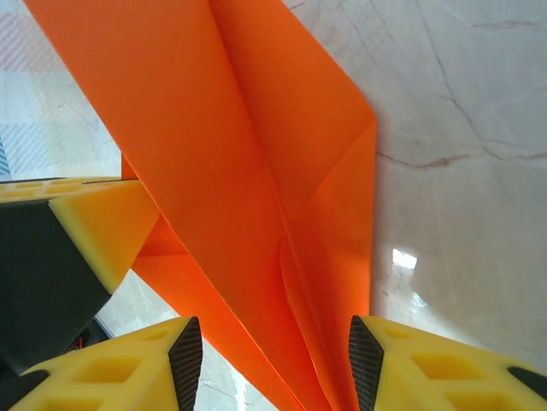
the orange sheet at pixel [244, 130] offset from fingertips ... Left by 1 centimetre; up by 4 centimetres; forward by 5 centimetres
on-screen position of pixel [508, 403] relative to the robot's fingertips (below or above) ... Below
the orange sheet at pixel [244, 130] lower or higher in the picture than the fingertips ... Higher
